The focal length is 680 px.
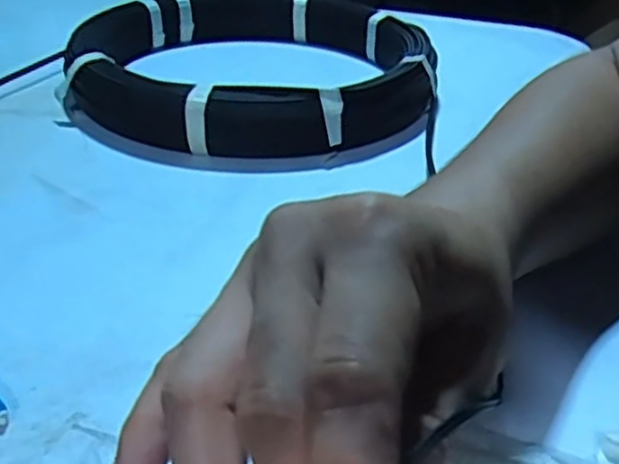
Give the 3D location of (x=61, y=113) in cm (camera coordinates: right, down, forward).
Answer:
(-18.1, -8.6, 50.7)

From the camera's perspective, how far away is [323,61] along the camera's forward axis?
2.197 feet

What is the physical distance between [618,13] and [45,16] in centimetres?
156.5

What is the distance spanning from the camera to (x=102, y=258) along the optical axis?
37.4cm

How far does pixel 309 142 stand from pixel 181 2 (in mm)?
250

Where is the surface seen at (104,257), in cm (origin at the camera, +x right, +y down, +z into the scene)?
(-11.2, 1.4, 37.5)

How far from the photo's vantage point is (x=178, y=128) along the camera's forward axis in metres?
0.470

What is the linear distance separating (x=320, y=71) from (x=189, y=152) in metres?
0.244

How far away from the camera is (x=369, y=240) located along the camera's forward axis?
6.45 inches

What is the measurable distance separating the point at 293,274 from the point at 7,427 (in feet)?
0.539

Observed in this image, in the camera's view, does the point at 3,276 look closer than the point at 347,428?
No

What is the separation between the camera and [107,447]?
0.860 feet

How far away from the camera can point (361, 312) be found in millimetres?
153

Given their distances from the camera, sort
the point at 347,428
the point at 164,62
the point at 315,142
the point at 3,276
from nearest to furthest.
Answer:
the point at 347,428, the point at 3,276, the point at 315,142, the point at 164,62

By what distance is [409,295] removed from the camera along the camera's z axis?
16.0cm

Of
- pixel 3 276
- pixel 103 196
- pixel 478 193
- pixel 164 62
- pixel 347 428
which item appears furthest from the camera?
pixel 164 62

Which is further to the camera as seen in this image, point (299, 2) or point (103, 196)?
point (299, 2)

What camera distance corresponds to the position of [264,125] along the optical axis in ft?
1.526

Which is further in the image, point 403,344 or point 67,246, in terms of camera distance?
point 67,246

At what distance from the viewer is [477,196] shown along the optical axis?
0.245 metres

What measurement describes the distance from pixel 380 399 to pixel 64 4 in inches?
30.33

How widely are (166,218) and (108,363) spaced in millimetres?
122

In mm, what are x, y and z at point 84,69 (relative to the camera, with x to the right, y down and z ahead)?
(-160, -115, 496)
